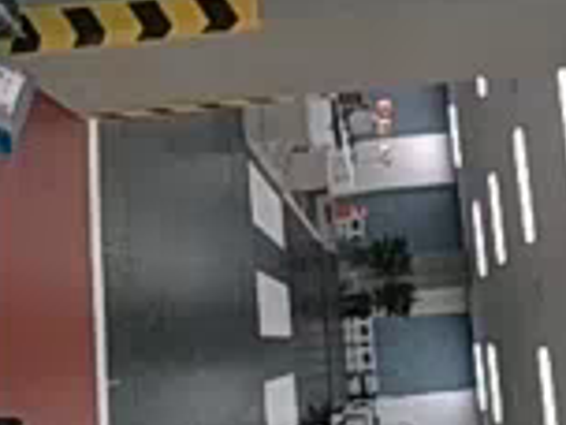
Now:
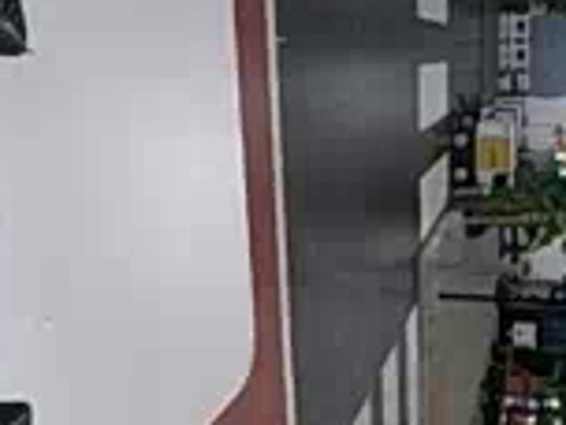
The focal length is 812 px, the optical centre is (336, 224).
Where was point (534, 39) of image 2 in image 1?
[378, 340]
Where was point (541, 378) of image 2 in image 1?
out of view
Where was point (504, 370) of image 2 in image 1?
out of view
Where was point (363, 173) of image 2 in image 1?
out of view
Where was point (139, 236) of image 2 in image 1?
out of view
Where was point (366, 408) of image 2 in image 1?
out of view
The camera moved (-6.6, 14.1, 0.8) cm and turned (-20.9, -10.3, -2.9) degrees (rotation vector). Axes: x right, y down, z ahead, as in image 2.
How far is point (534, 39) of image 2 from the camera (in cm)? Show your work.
In image 1: (378, 340)
Lens distortion: small
Corrected for the turn = (378, 340) rotated by (20.9, 10.3, 2.9) degrees = (532, 44)
Shift in y = 44 - 39 = 5 px, too small to triangulate
Estimated depth ≈ 1435.5 cm
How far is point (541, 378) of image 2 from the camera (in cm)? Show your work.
In image 1: out of view, so can't triangulate
Estimated depth ≈ 1326.2 cm
